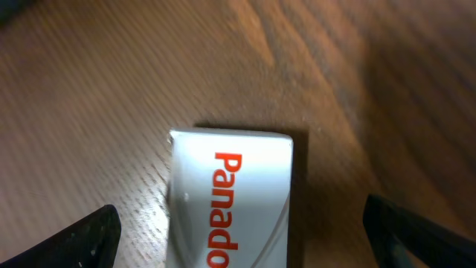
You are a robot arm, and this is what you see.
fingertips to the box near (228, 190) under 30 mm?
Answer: Yep.
